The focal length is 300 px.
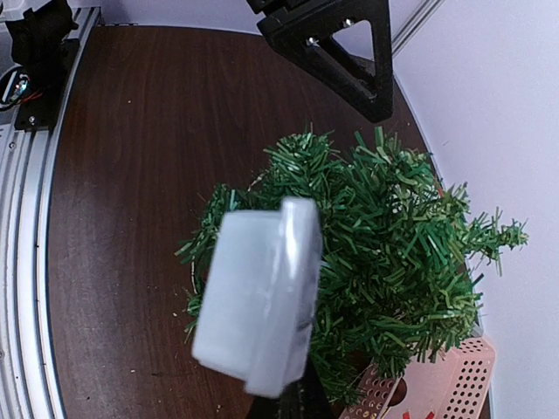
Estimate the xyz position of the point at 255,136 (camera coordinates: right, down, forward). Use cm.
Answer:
(-4.3, -10.9, 44.4)

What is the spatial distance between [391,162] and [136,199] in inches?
12.51

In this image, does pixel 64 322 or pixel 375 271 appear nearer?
pixel 375 271

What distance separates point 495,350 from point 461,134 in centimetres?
44.5

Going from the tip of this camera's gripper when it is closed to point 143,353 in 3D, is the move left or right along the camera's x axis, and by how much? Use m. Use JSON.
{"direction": "left", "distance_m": 0.158}

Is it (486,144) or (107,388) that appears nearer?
(107,388)

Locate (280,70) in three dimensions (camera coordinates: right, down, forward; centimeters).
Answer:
(-0.6, -26.3, 52.6)

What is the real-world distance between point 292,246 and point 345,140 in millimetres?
475

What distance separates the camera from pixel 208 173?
0.391 m

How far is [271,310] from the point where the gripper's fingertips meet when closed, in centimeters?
3.9

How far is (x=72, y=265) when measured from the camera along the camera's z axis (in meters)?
0.281

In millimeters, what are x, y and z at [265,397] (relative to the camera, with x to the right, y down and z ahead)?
(-4, 47, 63)

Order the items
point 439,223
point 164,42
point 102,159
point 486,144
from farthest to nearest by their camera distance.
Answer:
point 486,144 → point 164,42 → point 102,159 → point 439,223

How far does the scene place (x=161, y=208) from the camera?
350 mm

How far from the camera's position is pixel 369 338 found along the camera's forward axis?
0.424ft

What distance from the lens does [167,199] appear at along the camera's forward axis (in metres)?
0.357

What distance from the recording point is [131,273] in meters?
0.308

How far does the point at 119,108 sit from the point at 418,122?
0.650 metres

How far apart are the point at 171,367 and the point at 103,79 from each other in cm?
42.5

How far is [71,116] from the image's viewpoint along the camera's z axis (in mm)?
340

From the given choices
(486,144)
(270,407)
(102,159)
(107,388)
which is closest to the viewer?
(270,407)

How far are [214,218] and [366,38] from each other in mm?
708

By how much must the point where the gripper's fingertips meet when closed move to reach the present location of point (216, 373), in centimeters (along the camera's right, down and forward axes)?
(-8.0, 13.7, 20.9)

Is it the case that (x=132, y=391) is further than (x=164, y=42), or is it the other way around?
(x=164, y=42)

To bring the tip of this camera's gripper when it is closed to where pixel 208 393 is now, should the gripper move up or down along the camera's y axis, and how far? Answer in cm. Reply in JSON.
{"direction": "down", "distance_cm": 15.9}

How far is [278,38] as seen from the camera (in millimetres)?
132

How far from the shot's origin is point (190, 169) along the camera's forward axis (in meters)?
0.384
